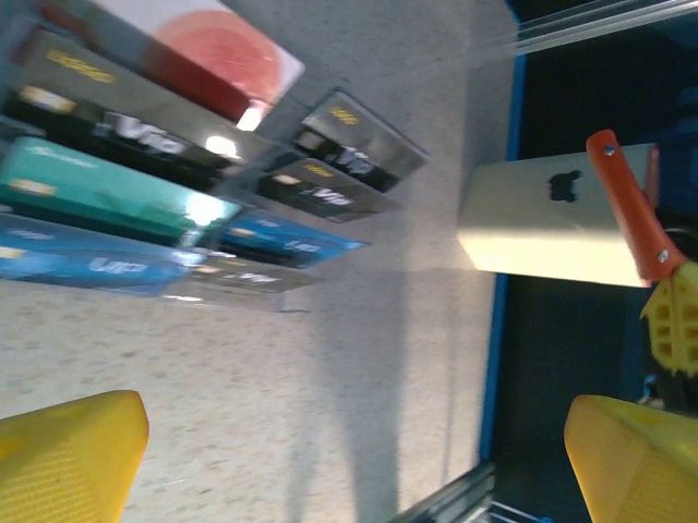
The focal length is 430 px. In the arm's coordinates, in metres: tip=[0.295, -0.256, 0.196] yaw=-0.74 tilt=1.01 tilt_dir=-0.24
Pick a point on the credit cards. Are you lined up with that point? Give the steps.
Credit cards: at (164, 184)
Where the gripper would land if lowered straight down: (49, 319)
Offset right in the picture ≈ 0.020 m
Offset up in the picture ≈ 0.061 m
Picture right, in the arm's axes = (cos(yaw), sin(yaw)) = (cos(-0.74), sin(-0.74)) = (0.738, -0.674)
Picture up, in the arm's axes = (-sin(yaw), cos(yaw)) = (0.674, 0.738)
Move = offset right × picture right + offset up × picture up = 0.020 × (0.738, -0.674) + 0.061 × (0.674, 0.738) = (0.056, 0.032) m
Goal = tip + move = (0.295, -0.256) + (0.056, 0.032) = (0.351, -0.224) m
Distance to move = √(0.056² + 0.032²) = 0.064 m
Lined up (within 0.02 m)? 0.064 ≥ 0.02, so no
